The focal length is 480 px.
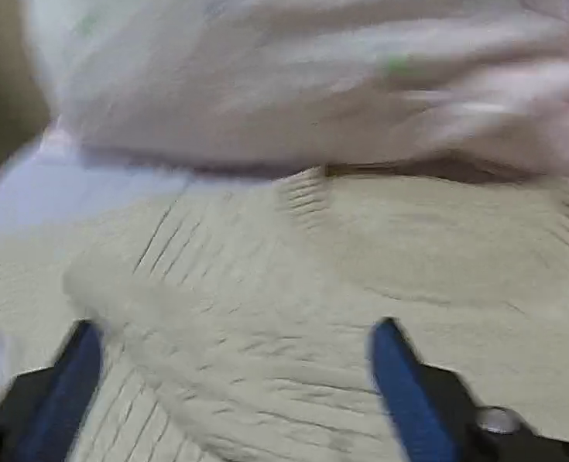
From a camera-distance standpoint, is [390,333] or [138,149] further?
[138,149]

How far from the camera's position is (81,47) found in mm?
348

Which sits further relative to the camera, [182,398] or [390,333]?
[182,398]

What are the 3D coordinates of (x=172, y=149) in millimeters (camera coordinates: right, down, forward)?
(-92, -67, 374)

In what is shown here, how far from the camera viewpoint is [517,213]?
9.50 inches

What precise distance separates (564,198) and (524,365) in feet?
0.362

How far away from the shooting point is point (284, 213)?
11.87 inches

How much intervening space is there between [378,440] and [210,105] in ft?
0.841

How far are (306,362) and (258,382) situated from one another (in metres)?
0.024

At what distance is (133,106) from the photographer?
0.359 meters

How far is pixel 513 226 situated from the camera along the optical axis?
236 millimetres

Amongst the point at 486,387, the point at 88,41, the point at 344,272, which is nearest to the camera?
the point at 486,387

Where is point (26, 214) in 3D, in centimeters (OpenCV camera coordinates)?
(-24.9, -1.5, 40.3)

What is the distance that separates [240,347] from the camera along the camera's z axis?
227 mm

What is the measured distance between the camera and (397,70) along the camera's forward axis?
0.268 m

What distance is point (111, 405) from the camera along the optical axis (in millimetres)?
215

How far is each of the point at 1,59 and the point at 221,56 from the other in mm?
684

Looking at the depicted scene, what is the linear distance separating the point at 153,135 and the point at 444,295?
0.867 feet

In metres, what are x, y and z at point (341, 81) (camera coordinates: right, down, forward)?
(0.037, -0.095, 0.287)

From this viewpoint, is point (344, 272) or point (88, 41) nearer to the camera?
point (344, 272)

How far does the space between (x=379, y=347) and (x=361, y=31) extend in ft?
0.707

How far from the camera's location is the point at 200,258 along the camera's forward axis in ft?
0.948

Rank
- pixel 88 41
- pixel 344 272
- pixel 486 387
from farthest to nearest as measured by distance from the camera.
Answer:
pixel 88 41 > pixel 344 272 > pixel 486 387
